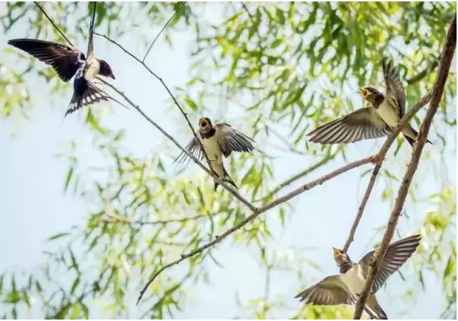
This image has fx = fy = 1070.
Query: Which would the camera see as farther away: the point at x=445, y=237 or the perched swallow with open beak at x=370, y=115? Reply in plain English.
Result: Between the point at x=445, y=237 and the perched swallow with open beak at x=370, y=115, the one lying at greater depth is the point at x=445, y=237.
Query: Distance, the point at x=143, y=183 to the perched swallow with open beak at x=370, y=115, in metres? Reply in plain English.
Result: The 3D distance between the point at x=143, y=183 and the perched swallow with open beak at x=370, y=115 comes to 0.628 metres.
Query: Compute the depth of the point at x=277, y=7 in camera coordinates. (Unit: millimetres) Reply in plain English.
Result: The range from the camera to the point at x=277, y=7 is 2011 millimetres.
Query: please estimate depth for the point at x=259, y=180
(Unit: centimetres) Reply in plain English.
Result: Measured from the camera, the point at x=259, y=180 is 201.4 centimetres away.
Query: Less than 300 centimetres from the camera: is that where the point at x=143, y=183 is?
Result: Yes.
